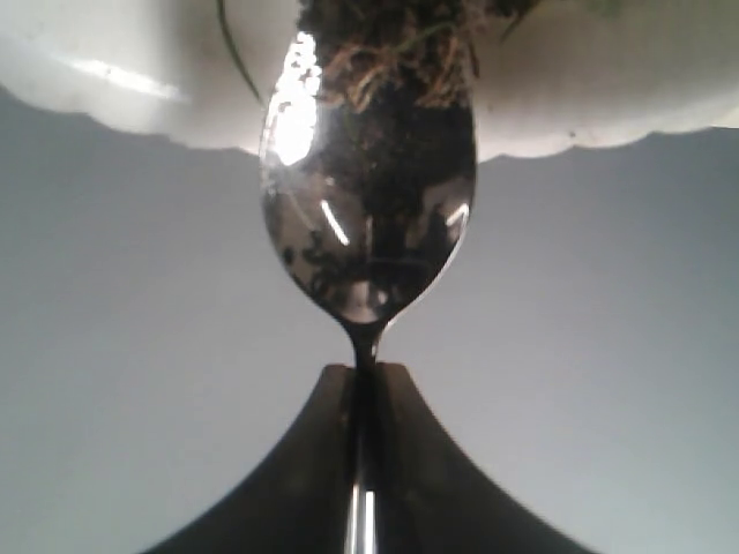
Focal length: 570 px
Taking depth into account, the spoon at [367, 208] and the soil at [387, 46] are 0.03m apart.
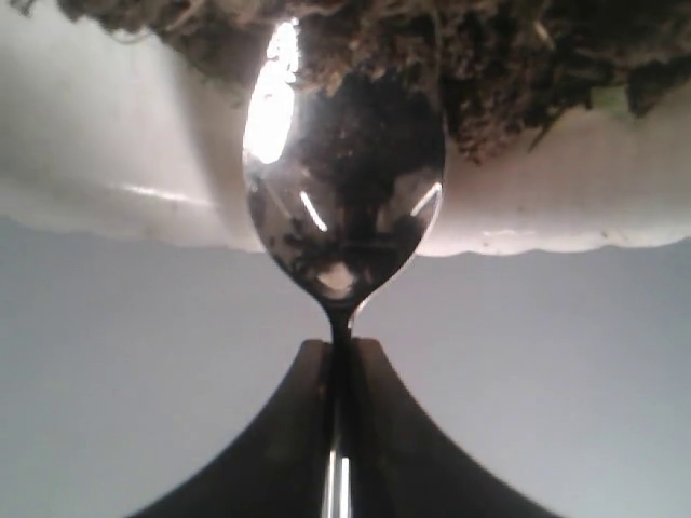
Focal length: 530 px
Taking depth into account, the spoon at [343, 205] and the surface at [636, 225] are 0.05m apart.
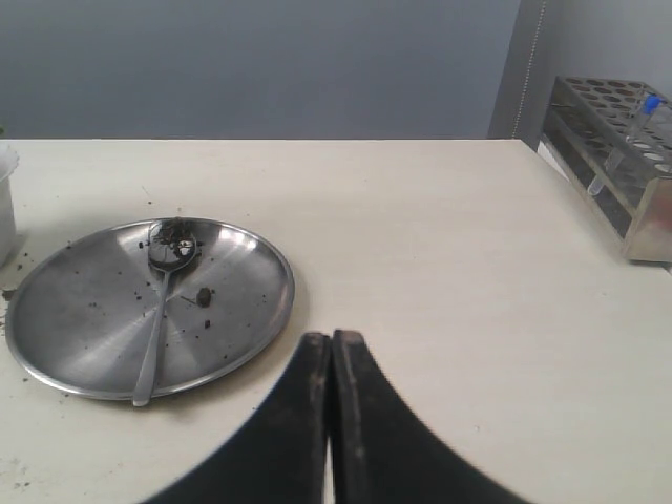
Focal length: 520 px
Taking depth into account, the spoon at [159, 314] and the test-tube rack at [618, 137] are 0.45m apart.
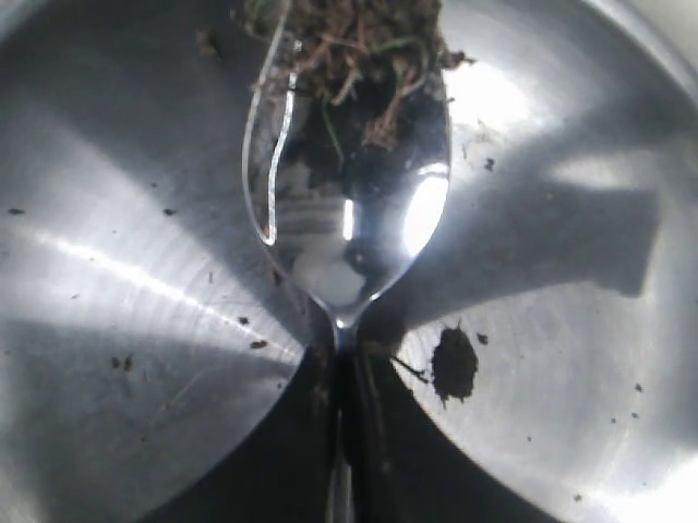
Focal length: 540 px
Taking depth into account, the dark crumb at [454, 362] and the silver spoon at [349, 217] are 0.05m apart.
